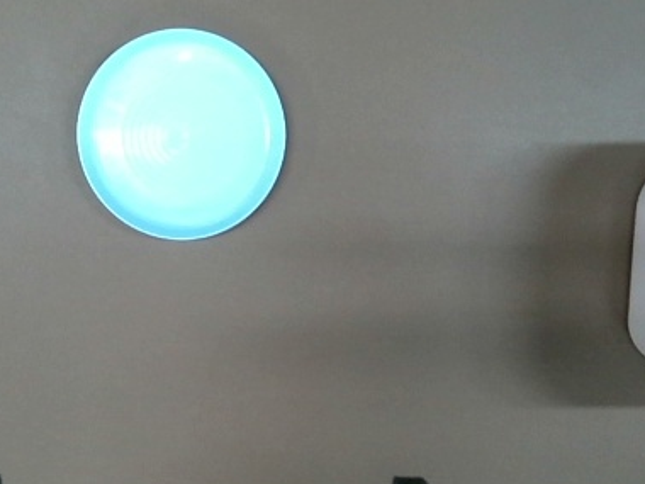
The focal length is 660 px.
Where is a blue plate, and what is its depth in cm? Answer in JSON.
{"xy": [182, 118], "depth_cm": 59.4}
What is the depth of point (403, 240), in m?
0.622
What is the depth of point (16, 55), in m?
0.589
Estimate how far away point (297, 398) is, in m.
0.637
